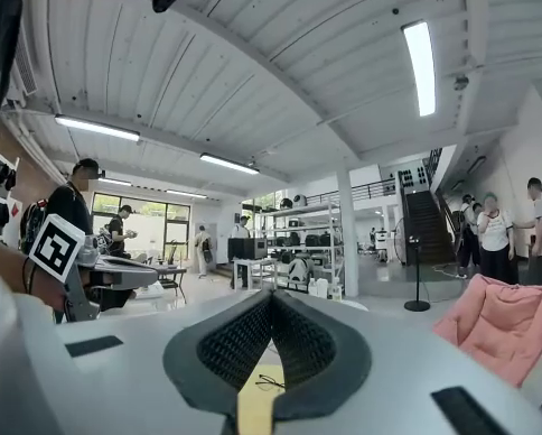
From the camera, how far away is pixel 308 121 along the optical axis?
225.7cm

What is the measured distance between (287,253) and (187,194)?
137.14 inches

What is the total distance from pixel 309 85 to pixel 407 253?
14.316 feet

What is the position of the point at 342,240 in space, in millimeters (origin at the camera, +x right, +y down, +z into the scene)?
(1444, 478, 3298)

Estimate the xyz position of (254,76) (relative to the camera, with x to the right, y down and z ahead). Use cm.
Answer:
(-18.1, -151.8, 149.5)

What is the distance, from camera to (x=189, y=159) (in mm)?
3362

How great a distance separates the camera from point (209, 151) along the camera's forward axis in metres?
2.931

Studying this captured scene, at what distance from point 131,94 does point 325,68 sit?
234.5cm

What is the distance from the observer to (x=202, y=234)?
5.025 metres

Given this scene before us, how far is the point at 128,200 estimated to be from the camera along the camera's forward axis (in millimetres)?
4591

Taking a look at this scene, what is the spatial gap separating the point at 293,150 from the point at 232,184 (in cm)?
251.8

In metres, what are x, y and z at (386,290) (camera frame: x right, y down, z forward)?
(2.125, 1.384, 2.665)

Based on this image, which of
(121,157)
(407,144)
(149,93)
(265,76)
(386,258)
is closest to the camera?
(265,76)

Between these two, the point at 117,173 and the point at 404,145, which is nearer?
the point at 404,145

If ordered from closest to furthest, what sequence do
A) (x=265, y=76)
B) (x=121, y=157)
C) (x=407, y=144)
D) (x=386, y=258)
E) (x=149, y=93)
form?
(x=265, y=76), (x=149, y=93), (x=407, y=144), (x=121, y=157), (x=386, y=258)

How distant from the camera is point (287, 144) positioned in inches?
114.60

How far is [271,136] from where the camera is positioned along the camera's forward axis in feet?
8.767

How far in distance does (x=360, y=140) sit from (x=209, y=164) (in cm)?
317.1

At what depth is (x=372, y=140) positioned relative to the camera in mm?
2634

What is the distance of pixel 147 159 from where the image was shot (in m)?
3.198

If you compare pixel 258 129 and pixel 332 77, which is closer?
pixel 332 77

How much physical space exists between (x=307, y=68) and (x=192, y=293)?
4365mm

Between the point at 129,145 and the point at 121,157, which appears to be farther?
the point at 121,157
